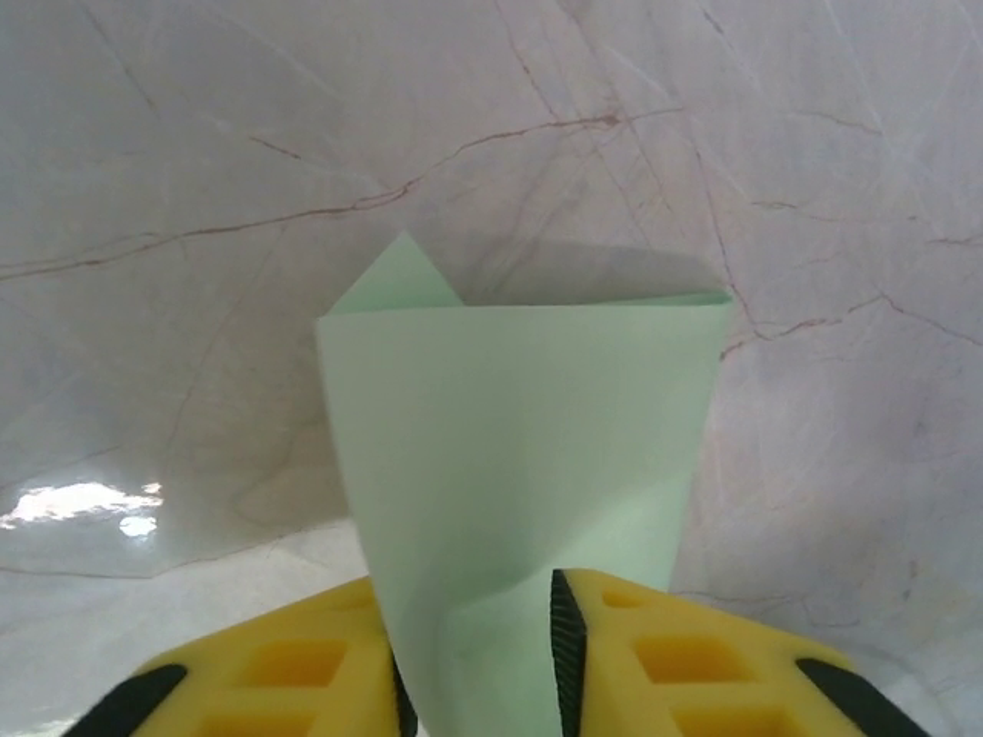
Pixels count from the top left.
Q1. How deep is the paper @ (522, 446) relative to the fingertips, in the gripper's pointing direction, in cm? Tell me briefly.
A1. Close to 1.7 centimeters.

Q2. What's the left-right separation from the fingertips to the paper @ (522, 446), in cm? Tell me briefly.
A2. For the paper @ (522, 446): 0.6 centimeters to the right.

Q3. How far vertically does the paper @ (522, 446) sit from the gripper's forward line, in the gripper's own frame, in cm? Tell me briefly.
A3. Shift 1.7 centimeters up to line up.

